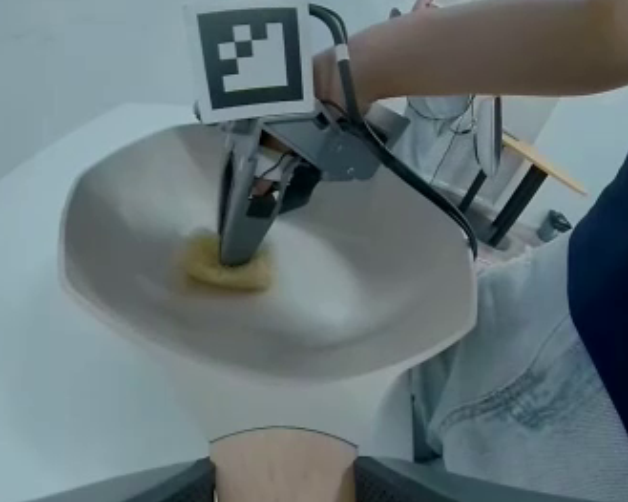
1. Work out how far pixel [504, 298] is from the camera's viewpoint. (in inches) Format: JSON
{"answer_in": 8.1}
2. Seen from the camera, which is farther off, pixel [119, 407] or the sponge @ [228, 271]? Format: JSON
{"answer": "sponge @ [228, 271]"}
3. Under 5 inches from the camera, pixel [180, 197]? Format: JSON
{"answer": false}
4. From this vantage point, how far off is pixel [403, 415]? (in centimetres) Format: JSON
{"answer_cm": 21.0}
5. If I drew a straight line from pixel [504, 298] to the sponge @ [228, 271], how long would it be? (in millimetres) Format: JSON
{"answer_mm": 227}
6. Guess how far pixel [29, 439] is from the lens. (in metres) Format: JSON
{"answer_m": 0.120}
